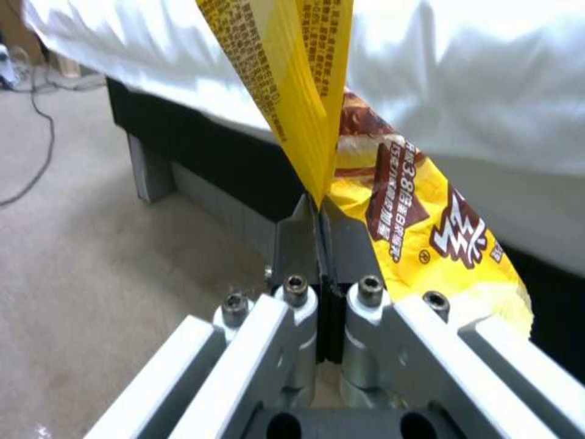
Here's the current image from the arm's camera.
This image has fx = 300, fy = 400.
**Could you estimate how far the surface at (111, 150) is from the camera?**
Approx. 47.4 inches.

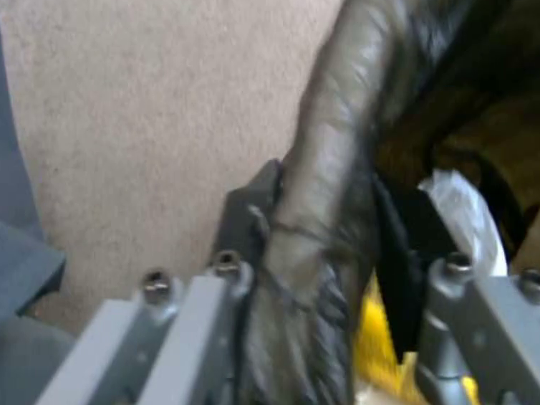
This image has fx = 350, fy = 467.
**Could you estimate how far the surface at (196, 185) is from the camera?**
Approx. 15.1 inches.

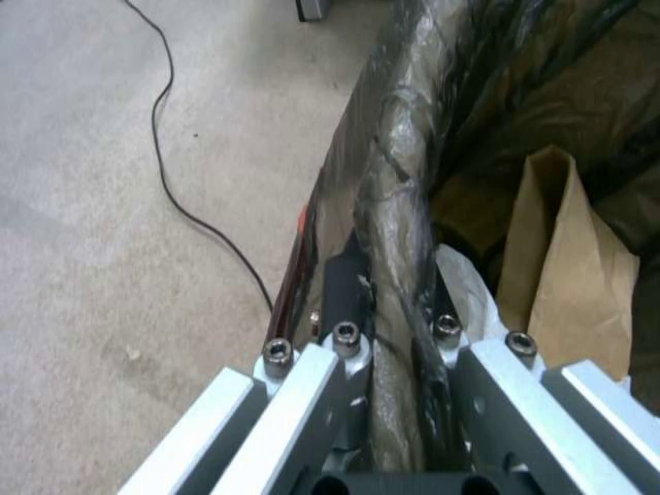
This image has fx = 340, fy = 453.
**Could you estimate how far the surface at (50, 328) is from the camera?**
Approx. 24.1 inches.

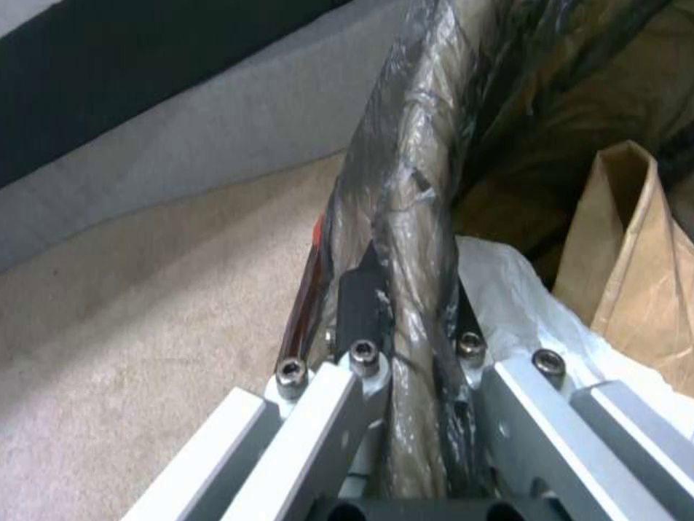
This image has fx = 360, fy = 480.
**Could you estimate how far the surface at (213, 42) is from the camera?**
Approx. 20.0 inches.

